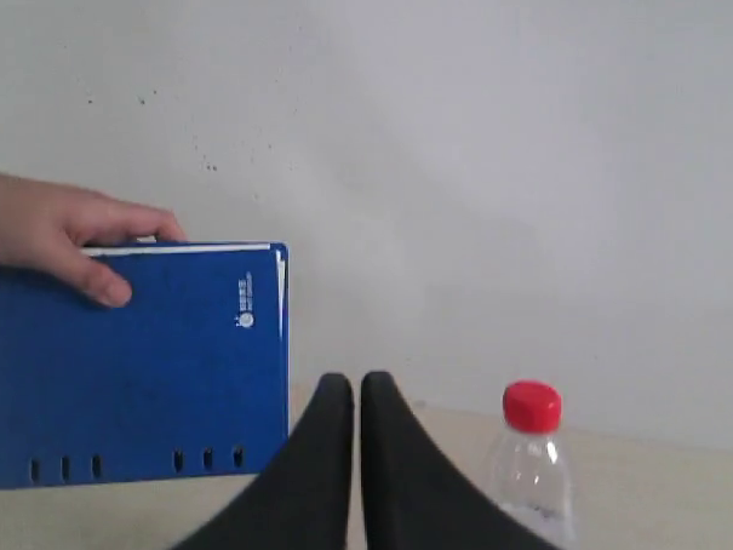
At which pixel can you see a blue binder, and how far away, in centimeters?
(x=136, y=364), 35.6 cm
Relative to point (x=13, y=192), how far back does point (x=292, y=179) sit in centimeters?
41.0 cm
